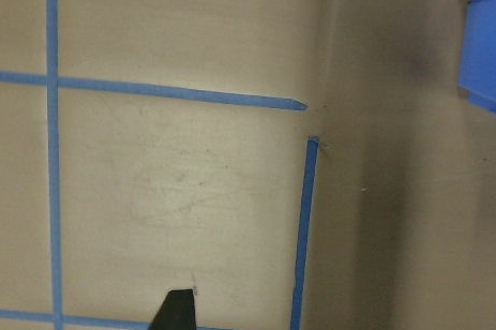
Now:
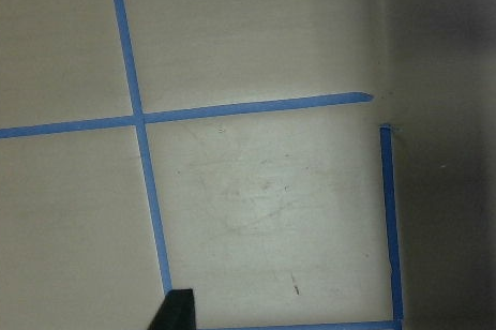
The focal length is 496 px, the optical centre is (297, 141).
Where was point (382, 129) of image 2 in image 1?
[310, 141]
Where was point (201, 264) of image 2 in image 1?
[96, 248]
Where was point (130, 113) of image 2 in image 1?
[43, 72]
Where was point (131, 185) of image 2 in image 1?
[31, 152]
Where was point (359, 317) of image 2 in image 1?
[253, 326]
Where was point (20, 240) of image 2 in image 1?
out of view
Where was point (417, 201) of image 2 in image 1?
[332, 220]
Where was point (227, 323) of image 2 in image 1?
[114, 313]
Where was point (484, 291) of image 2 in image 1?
[380, 317]
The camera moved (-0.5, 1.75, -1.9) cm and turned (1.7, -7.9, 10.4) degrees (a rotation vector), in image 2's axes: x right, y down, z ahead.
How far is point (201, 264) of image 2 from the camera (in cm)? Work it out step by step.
Same point in image 1: (96, 248)
Lens distortion: small
Corrected for the turn = (96, 248) rotated by (-1.7, 7.9, -10.4) degrees = (193, 286)
Parallax in y = 286 - 264 = 22 px
Pixels from centre = 286 - 141 = 145 px
Depth = (focal length · move down - pixels from centre · move ahead) / parallax = (496 · 1.75 - 145 · (-1.9)) / 22 = (868 - (-275.5)) / 22 = 1143.5 / 22 = 52.0 cm
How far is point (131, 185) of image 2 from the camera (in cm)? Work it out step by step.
Same point in image 1: (31, 152)
Lens distortion: small
Corrected for the turn = (31, 152) rotated by (-1.7, 7.9, -10.4) degrees = (120, 205)
Parallax in y = 205 - 185 = 20 px
Pixels from centre = 205 - 141 = 64 px
Depth = (focal length · move down - pixels from centre · move ahead) / parallax = (496 · 1.75 - 64 · (-1.9)) / 20 = (868 - (-121.6)) / 20 = 989.6 / 20 = 49.5 cm
